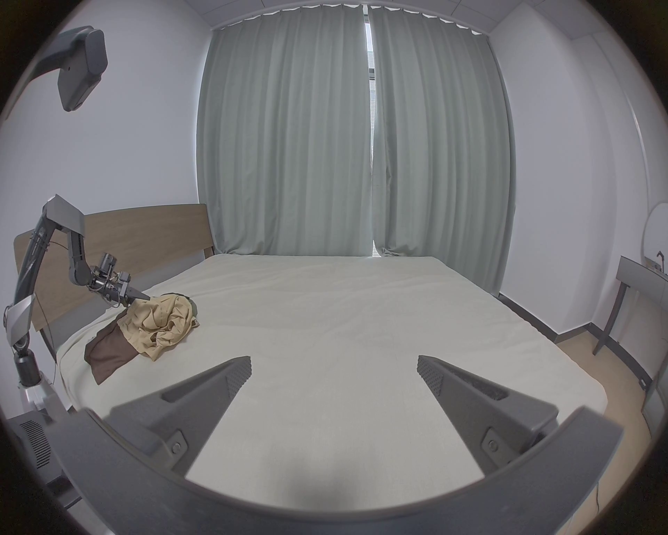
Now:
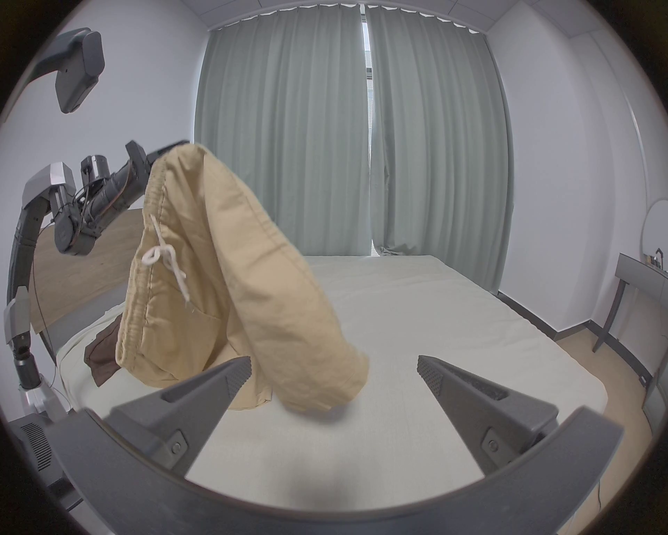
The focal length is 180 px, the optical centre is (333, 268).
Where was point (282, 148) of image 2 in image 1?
[285, 148]
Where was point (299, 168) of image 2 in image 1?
[301, 168]
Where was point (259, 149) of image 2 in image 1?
[261, 149]
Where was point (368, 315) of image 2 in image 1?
[369, 315]
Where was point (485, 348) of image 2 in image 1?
[486, 350]
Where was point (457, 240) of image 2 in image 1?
[458, 241]
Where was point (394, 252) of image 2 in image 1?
[395, 252]
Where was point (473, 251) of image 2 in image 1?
[474, 253]
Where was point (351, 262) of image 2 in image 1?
[352, 262]
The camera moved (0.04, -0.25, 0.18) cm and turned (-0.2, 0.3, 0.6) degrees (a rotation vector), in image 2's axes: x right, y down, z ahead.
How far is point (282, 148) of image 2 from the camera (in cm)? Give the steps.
Match in image 1: (285, 148)
Lens distortion: too large to triangulate
Depth by eye ≈ 120.8 cm
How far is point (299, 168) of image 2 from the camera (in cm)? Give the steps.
Match in image 1: (301, 168)
Lens distortion: too large to triangulate
Depth by eye ≈ 127.1 cm
